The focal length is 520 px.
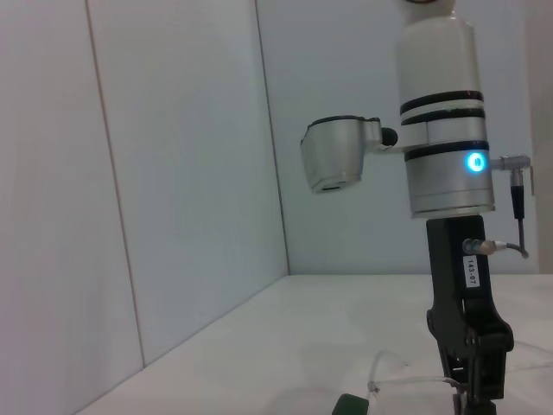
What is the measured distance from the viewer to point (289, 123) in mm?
865

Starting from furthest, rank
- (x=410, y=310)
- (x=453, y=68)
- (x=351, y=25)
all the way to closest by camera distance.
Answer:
(x=351, y=25) > (x=410, y=310) > (x=453, y=68)

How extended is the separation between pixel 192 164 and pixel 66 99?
0.197 meters

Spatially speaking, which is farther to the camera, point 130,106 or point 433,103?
point 130,106

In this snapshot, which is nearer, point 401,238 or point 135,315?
point 135,315

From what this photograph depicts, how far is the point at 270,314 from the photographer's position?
72.2cm

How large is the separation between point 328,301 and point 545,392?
0.345 m

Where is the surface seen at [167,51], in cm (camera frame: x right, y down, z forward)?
(-12.6, -19.3, 64.6)

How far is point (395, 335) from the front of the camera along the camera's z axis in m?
0.599

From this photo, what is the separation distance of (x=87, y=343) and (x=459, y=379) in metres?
0.336

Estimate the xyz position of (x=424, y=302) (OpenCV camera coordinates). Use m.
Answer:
(0.203, 0.122, 0.698)

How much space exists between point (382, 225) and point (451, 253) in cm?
49.7

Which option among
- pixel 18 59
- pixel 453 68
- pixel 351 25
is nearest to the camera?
pixel 453 68

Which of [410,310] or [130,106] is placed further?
[410,310]

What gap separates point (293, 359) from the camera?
0.566 m

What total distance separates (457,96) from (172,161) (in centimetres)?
38.8

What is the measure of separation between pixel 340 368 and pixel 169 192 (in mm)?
282

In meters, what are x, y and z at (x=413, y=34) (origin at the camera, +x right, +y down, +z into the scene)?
(0.093, -0.115, 0.347)

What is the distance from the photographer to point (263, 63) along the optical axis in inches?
33.99

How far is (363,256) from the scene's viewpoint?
33.75 inches

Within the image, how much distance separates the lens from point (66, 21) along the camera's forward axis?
0.514m

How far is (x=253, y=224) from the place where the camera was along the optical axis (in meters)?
0.805

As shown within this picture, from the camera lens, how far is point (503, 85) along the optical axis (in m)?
0.730
